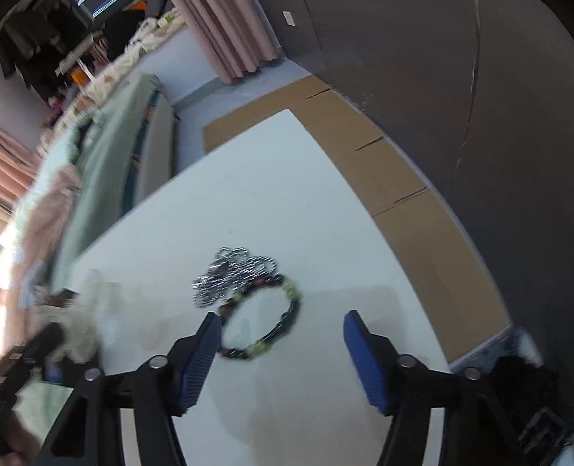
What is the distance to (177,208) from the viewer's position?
0.252 m

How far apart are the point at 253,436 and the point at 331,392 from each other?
0.217ft

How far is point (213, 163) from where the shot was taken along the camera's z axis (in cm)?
26.3

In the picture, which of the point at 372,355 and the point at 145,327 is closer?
the point at 372,355

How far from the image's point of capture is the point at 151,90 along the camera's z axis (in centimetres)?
107.4

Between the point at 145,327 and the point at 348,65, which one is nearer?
the point at 145,327

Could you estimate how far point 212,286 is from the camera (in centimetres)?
18.8

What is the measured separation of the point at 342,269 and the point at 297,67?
152.7cm

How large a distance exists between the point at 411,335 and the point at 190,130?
1.504m

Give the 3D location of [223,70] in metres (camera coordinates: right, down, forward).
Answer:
(-0.386, -1.036, 1.239)

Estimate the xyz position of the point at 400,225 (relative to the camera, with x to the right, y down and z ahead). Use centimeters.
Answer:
(31.2, -2.4, 61.5)

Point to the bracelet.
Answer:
(291, 293)

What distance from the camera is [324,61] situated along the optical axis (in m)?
0.893

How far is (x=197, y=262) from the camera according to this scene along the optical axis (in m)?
0.206

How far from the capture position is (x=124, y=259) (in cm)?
25.1

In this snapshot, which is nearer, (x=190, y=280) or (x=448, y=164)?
(x=190, y=280)

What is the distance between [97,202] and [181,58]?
1.316 metres

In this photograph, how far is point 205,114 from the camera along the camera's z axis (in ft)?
4.344

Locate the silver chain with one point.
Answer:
(233, 273)
